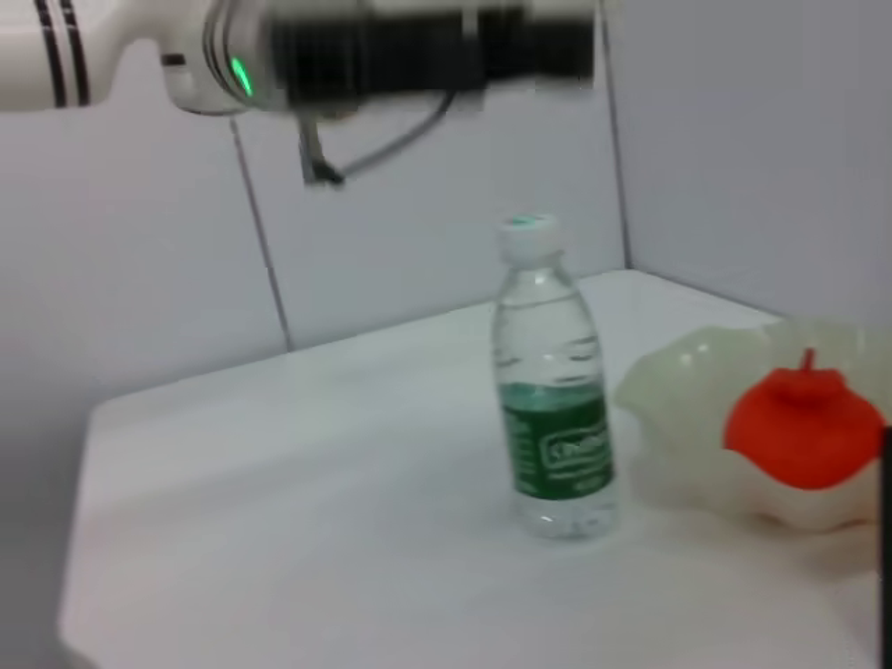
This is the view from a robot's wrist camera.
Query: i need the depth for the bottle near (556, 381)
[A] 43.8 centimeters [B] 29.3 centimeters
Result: [A]
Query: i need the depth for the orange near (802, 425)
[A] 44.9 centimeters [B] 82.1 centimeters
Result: [A]
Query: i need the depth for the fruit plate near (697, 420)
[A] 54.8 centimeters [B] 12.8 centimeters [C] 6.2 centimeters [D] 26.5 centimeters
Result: [A]
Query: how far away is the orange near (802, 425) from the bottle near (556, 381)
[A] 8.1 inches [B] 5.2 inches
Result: [B]
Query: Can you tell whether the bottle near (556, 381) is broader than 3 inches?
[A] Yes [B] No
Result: [B]
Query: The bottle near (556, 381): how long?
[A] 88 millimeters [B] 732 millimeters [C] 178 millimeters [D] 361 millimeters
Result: [C]
